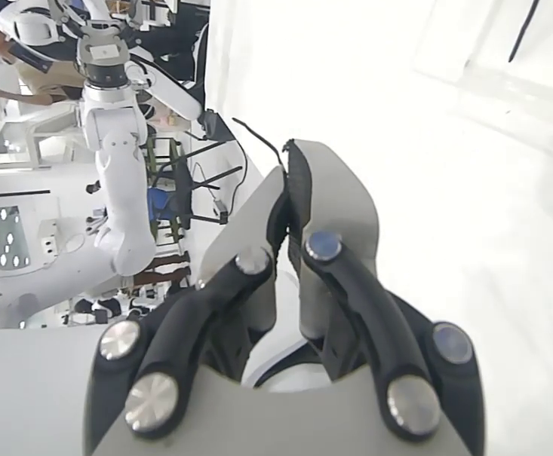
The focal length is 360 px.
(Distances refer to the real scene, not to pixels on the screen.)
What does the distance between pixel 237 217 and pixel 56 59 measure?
1.97 meters

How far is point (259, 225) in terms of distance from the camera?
101 mm

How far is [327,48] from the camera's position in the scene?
12.27 inches

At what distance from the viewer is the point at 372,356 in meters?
0.07

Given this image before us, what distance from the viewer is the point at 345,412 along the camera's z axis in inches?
2.48

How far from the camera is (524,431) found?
20.1 cm

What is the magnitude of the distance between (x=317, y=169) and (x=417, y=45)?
0.593 ft

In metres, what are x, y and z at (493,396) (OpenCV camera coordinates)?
(0.131, 0.097, 0.214)

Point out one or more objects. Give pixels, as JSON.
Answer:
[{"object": "clear tray", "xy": [470, 10]}]

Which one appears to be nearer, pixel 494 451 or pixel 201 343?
pixel 201 343

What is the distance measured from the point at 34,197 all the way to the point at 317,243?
6047 millimetres

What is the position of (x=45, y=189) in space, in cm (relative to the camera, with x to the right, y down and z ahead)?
(-330.2, -61.3, 504.2)

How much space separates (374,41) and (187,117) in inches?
76.80

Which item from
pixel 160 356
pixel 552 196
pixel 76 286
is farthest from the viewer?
pixel 76 286

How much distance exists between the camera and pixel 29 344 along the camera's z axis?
50.9 centimetres

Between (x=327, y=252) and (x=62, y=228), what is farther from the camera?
(x=62, y=228)

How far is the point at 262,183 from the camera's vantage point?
0.384 feet

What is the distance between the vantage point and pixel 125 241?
0.76m
